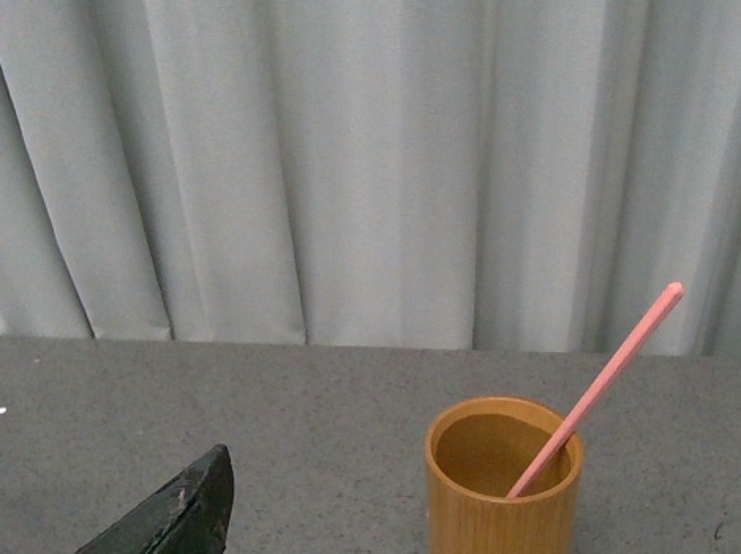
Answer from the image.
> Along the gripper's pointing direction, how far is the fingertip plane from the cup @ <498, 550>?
Roughly 138 millimetres ahead of the tips.
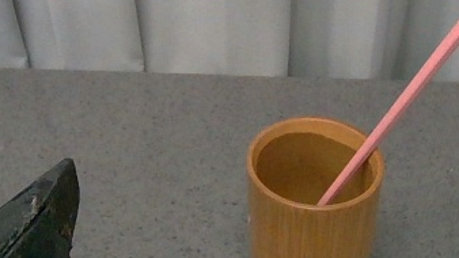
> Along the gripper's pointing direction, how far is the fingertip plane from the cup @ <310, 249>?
Roughly 136 millimetres ahead of the tips.
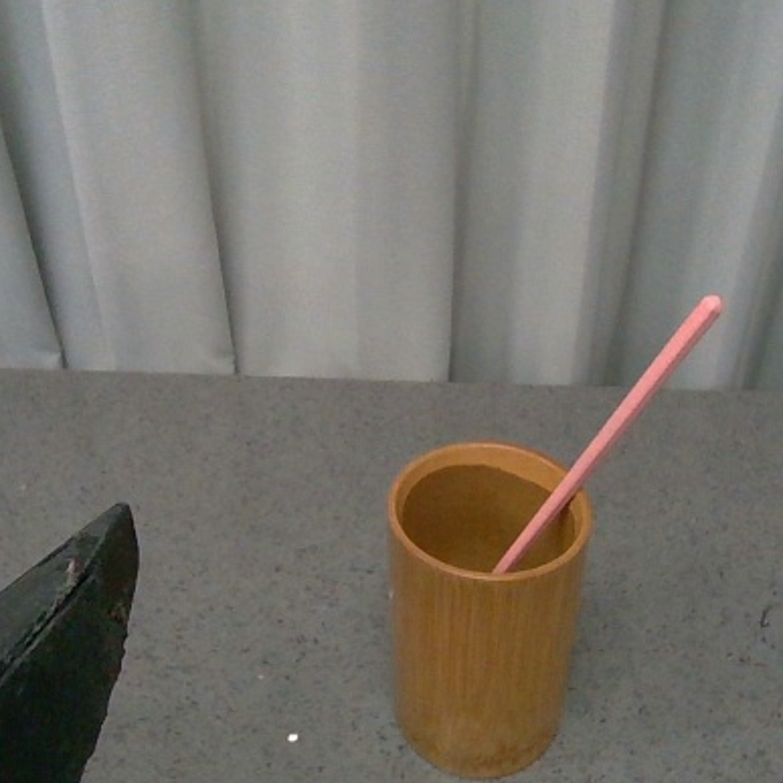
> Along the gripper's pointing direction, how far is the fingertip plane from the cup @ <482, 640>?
Roughly 136 millimetres ahead of the tips.
